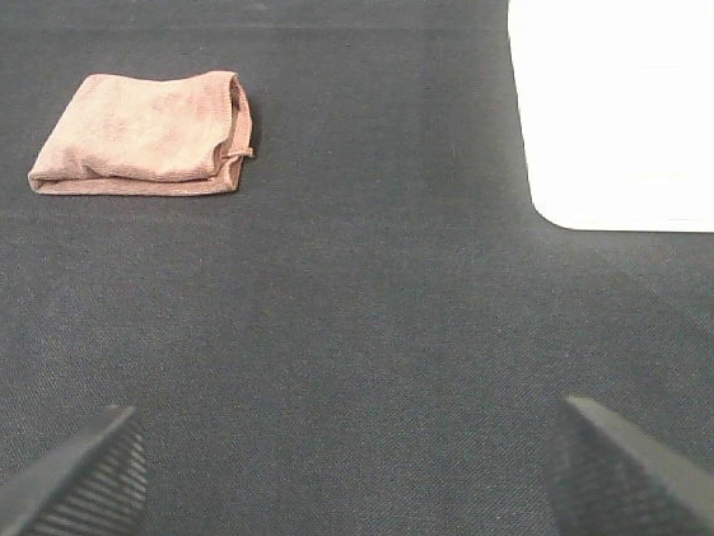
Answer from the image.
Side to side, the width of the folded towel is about 0.165 m.
